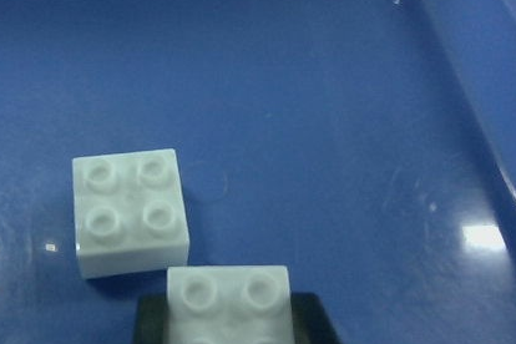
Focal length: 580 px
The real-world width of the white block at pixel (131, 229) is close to 32 mm.
